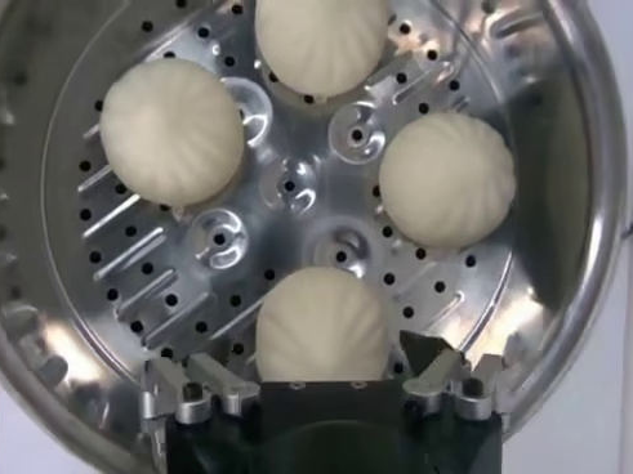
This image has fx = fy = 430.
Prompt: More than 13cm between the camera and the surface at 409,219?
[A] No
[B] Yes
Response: [B]

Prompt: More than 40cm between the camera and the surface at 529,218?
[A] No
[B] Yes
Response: [A]

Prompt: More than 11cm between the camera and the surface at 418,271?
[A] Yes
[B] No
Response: [A]

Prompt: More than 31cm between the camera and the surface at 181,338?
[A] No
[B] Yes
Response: [A]

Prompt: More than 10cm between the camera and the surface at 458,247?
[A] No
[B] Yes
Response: [B]

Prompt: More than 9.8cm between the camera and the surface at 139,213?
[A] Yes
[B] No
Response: [A]

